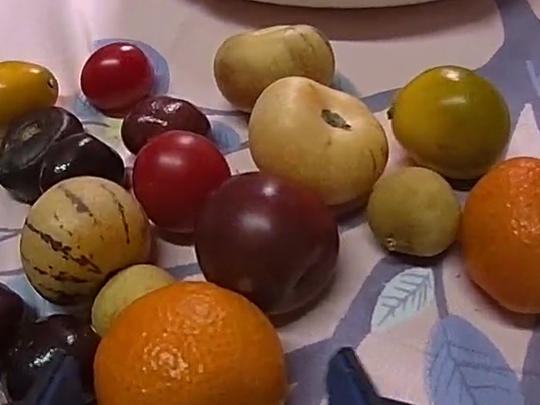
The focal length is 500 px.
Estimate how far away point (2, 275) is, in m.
0.175
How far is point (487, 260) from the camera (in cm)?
11.9
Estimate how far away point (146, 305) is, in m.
0.115
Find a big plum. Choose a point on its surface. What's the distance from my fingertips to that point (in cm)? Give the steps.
Where the fingertips would meet: pixel (209, 369), depth ~ 12.9 cm
Big plum: pixel (267, 242), depth ~ 12.3 cm
Ahead = object depth - fingertip depth = 12.3 - 12.9 = -0.6 cm
Right of the fingertips ~ 1.4 cm
Down from the fingertips ~ -3.4 cm
Distance = sqrt(ahead**2 + right**2 + down**2) = sqrt((-0.6)**2 + 1.4**2 + (-3.4)**2) = 3.7 cm
